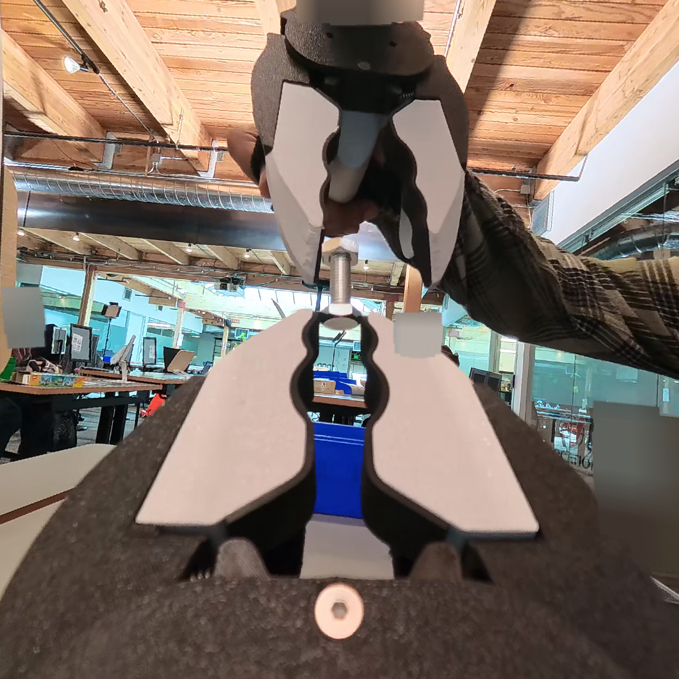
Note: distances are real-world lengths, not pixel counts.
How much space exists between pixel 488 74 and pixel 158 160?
11.489 ft

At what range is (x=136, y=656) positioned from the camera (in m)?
0.045

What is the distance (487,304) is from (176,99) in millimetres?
4138

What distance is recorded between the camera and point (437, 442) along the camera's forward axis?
0.078 m

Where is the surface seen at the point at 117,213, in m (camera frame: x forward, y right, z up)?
(4.645, -2.591, 1.481)

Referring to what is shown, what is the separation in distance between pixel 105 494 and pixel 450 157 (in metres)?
0.175

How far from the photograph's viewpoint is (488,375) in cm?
394.9

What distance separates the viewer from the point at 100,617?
0.169ft

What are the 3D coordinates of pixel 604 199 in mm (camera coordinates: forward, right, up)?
(2885, 1987, 1038)

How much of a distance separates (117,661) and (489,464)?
0.206 ft

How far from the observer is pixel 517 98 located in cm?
316.0

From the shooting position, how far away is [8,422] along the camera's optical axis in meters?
2.421

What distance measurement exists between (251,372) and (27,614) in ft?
0.183

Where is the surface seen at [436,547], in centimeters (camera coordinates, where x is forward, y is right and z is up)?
(6.0, 1.5, -3.2)

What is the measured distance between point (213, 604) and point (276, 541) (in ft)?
0.080

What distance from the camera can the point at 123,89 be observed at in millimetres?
3647

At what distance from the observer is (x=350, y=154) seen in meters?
0.211

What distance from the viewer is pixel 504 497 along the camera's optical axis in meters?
0.068
